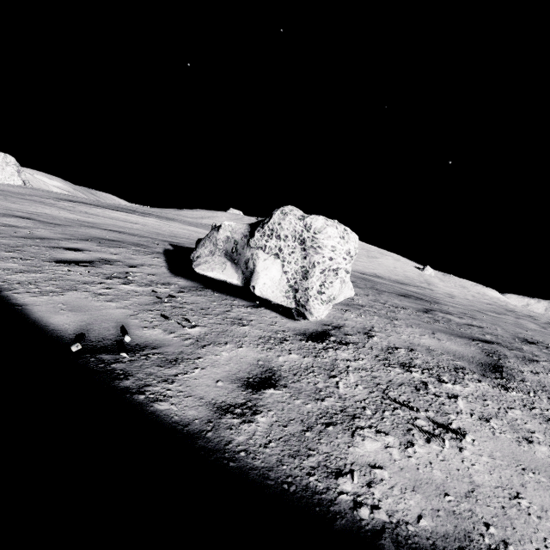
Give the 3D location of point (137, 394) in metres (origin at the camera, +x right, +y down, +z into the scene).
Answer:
(-0.85, 0.74, 1.71)

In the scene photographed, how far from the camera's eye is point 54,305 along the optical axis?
2.85m

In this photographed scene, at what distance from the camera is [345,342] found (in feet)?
10.8

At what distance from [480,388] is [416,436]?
4.88 ft

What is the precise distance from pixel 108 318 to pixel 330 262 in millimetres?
2376

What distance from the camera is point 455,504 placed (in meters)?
1.39

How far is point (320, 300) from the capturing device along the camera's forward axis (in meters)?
3.20

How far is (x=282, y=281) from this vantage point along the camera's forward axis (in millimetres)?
3203

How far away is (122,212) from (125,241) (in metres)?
14.3

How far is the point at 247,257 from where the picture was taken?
3.40 metres

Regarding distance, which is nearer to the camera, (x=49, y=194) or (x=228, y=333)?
(x=228, y=333)

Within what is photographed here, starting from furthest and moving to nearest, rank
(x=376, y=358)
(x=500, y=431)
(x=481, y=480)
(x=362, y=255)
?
(x=362, y=255)
(x=376, y=358)
(x=500, y=431)
(x=481, y=480)

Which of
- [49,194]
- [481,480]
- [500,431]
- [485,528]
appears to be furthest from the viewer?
[49,194]

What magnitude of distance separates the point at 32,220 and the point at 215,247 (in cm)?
759

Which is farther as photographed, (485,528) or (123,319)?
(123,319)

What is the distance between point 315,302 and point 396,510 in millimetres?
2057

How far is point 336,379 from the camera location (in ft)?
7.82

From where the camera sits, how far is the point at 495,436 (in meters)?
2.02

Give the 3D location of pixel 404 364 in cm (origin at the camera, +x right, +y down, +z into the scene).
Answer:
(141, 98, 299)

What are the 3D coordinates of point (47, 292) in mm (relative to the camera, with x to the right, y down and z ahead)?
(-2628, 204, 3180)

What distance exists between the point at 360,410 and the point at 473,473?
2.28ft

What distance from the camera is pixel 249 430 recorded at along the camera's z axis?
5.24ft

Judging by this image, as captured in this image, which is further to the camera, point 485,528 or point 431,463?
point 431,463
